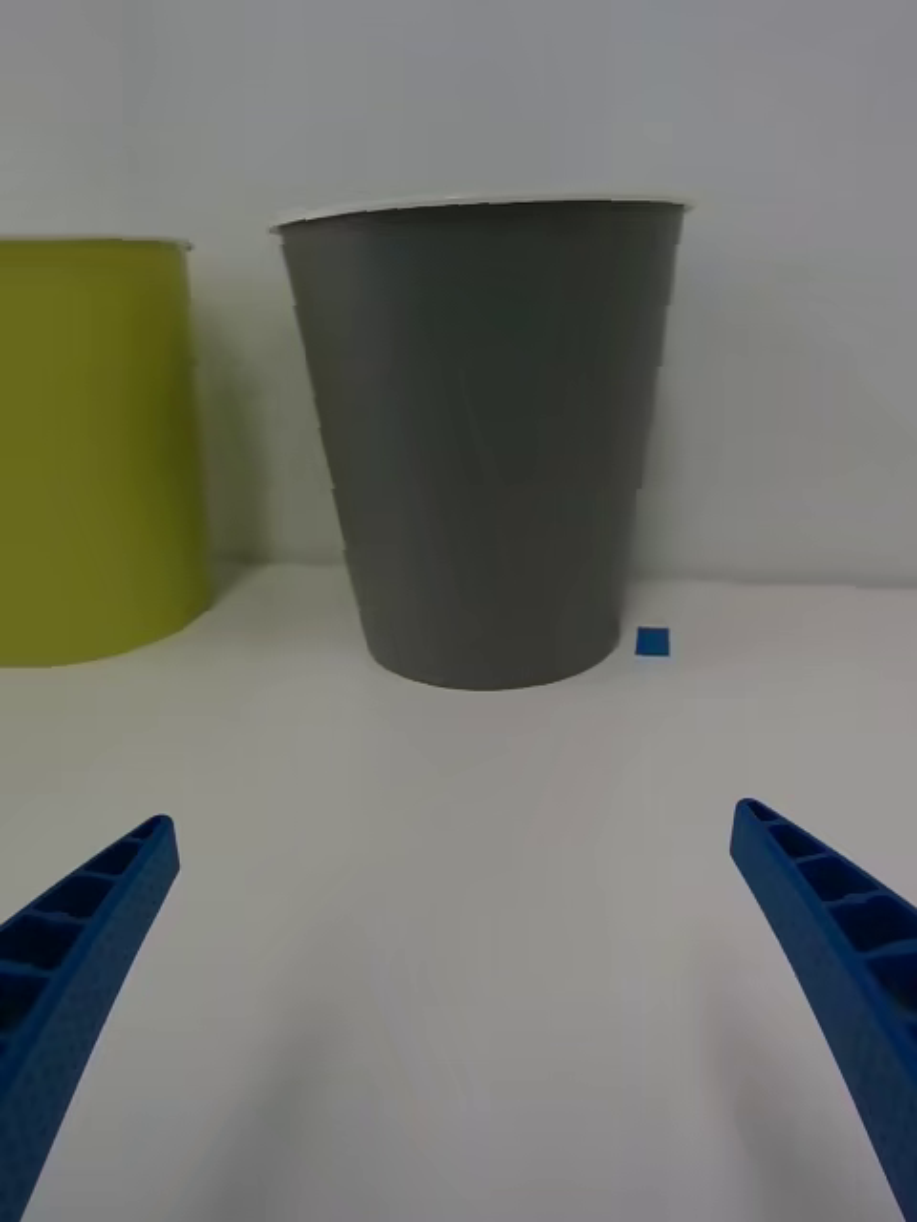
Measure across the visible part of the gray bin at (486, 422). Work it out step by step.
True span ≈ 22.4 cm
Opposite edges: (481, 204), (495, 687)
Apparent span = √((495 − 481)² + (687 − 204)²) = 483 px
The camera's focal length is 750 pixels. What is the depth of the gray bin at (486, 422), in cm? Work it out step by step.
Distance = focal length × true span / apparent span = 750 × 22.4 / 483 = 34.8 cm
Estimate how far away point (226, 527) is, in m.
0.597
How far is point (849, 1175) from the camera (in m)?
0.176
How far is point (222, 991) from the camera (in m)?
0.230
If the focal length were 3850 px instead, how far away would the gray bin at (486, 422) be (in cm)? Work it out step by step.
Distance = focal length × true span / apparent span = 3850 × 22.4 / 483 = 178.6 cm
